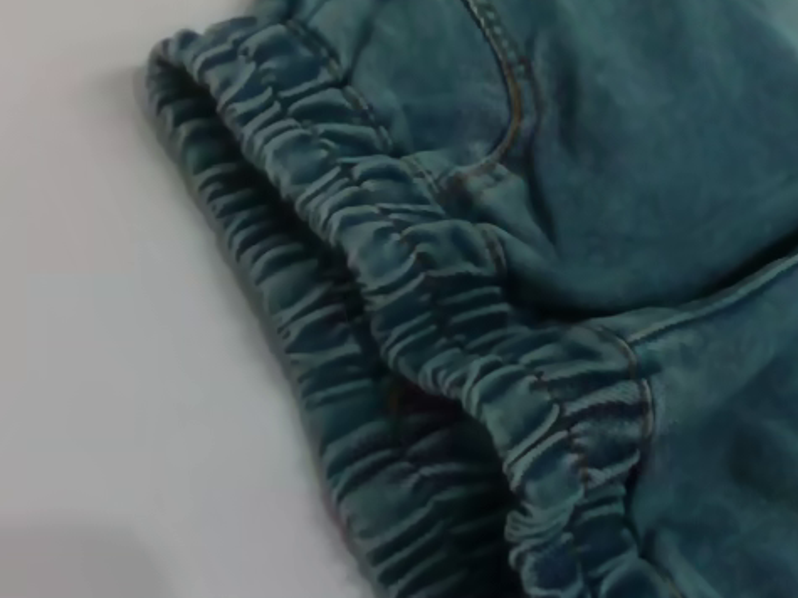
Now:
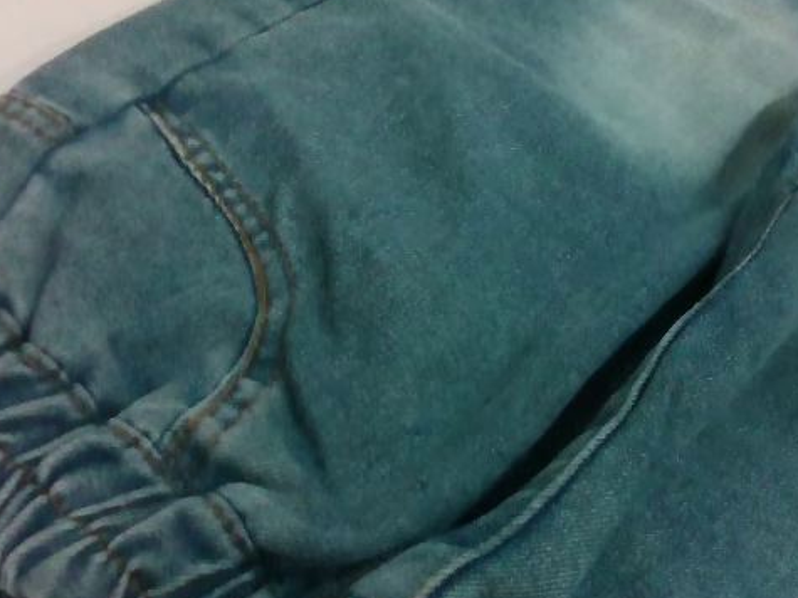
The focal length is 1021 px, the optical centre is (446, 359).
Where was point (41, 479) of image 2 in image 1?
[354, 177]
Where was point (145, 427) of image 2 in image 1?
[428, 168]
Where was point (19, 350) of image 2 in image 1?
[342, 89]
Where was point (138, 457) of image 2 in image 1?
[423, 185]
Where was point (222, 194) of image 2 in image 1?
[492, 29]
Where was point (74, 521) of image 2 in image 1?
[378, 209]
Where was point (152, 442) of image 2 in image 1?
[433, 179]
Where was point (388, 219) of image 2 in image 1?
[623, 80]
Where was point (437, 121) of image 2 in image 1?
[669, 20]
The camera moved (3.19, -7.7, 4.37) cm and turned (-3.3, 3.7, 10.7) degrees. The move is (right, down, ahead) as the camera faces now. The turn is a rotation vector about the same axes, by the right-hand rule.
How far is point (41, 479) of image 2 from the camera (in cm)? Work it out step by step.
Same point in image 1: (354, 177)
Lens distortion: small
Without the rotation = (354, 177) rotated by (3.3, -3.7, -10.7) degrees = (247, 141)
Parallax in y = 141 - 479 = -338 px
Pixels from centre = 141 - 359 = -218 px
Depth = (focal length * move down - pixels from centre * move ahead) / parallax = (1021 * (-7.7) - (-218) * 4.37) / (-338) = (-7861.7 - (-952.66)) / (-338) = -6909.04 / (-338) = 20.4 cm
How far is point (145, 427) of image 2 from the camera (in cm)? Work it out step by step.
Same point in image 1: (428, 168)
Lens distortion: small
Without the rotation = (428, 168) rotated by (3.3, -3.7, -10.7) degrees = (320, 119)
Parallax in y = 119 - 427 = -308 px
Pixels from centre = 119 - 359 = -240 px
Depth = (focal length * move down - pixels from centre * move ahead) / parallax = (1021 * (-7.7) - (-240) * 4.37) / (-308) = (-7861.7 - (-1048.8)) / (-308) = -6812.9 / (-308) = 22.1 cm
